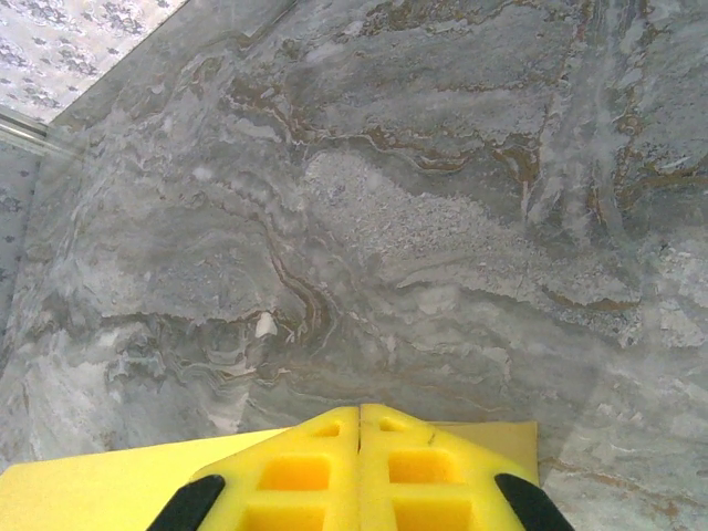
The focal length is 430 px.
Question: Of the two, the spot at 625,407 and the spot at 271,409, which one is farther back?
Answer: The spot at 271,409

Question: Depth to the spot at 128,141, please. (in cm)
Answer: ~51.8 cm

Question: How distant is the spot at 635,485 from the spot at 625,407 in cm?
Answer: ~2.9 cm

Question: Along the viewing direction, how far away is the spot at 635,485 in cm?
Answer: ~17.0 cm

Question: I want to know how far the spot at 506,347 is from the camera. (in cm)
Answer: ~21.1 cm

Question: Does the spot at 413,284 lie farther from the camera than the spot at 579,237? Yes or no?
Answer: Yes

